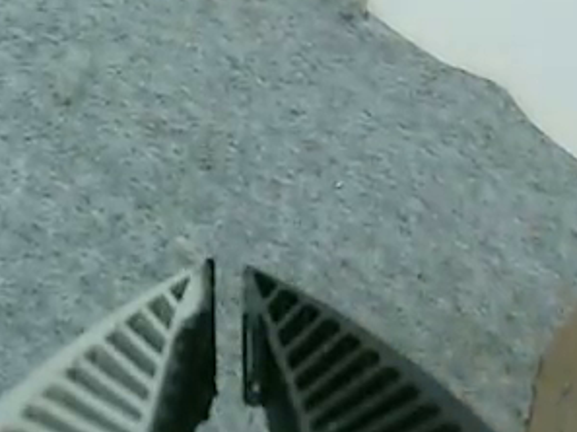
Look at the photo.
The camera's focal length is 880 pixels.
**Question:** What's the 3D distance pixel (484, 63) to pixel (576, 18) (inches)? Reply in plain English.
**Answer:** It comes to 2.4 inches.

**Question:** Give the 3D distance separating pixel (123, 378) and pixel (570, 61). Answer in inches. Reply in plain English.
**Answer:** approx 17.0 inches

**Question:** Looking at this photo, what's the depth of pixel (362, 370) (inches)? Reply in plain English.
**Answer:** The camera is 4.2 inches from pixel (362, 370).

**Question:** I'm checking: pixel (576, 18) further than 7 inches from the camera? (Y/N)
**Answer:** Y.

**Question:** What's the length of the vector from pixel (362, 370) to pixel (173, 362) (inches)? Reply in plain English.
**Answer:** About 0.9 inches, straight-line.

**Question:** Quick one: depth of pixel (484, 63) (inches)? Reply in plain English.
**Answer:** 20.1 inches.

